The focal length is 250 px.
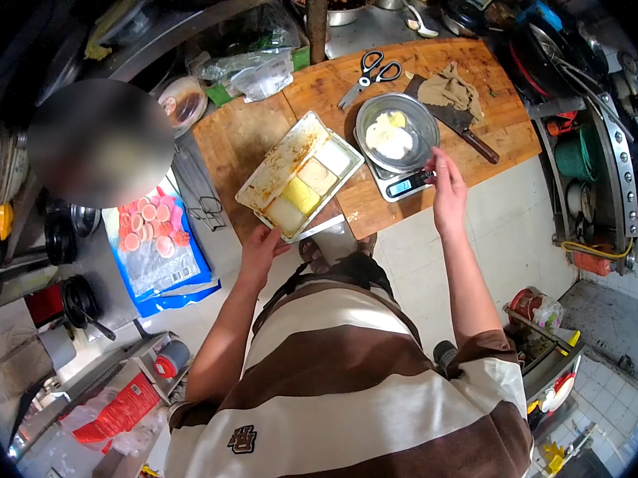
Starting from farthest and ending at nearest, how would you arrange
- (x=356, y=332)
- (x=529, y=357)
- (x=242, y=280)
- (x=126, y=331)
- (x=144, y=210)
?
(x=126, y=331), (x=529, y=357), (x=144, y=210), (x=242, y=280), (x=356, y=332)

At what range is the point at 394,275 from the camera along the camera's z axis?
1.31m

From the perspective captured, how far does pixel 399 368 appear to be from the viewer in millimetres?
248

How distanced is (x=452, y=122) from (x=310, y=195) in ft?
1.25

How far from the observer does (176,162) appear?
512mm

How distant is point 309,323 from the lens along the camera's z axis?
312 millimetres

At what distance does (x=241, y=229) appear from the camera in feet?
1.66

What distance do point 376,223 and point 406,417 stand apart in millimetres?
392

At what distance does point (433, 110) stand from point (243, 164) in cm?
45.1

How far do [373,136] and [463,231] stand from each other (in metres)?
0.25

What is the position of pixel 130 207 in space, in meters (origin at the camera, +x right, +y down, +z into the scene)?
(-0.503, -0.091, 0.509)

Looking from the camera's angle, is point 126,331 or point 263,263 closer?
point 263,263

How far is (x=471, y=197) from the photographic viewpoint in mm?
1223

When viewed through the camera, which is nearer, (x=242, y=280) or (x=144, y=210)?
(x=242, y=280)

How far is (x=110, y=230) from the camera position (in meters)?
0.52

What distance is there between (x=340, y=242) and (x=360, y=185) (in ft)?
2.72

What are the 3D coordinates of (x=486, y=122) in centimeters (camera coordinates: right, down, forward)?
(42.9, -30.8, 46.9)

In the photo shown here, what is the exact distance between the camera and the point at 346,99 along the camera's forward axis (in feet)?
1.53

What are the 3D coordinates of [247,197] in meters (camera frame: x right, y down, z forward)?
(-0.126, -0.074, 0.416)

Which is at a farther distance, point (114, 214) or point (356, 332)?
point (114, 214)

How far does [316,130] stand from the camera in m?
0.41

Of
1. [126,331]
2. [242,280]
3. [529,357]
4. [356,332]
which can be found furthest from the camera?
[126,331]

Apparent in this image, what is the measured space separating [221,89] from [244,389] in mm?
536
